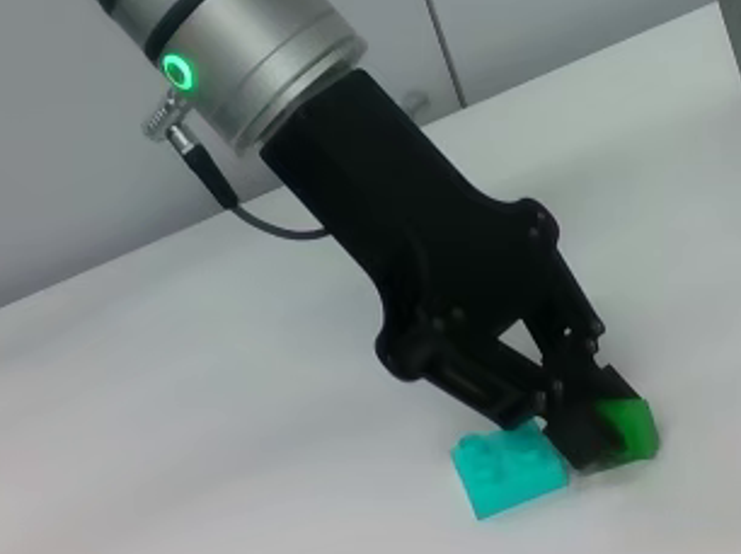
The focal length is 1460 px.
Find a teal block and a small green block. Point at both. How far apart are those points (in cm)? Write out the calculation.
Teal block: at (512, 465), depth ≈ 48.2 cm
Small green block: at (630, 417), depth ≈ 47.3 cm
Gap across the image ≈ 4.1 cm
Depth gap = 48.2 - 47.3 = 0.9 cm
Distance = √(gap across the image² + depth gap²) = √(4.1² + 0.9²) = 4.2 cm
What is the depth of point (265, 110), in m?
0.468
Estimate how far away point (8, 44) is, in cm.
81.0
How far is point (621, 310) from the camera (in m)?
0.569
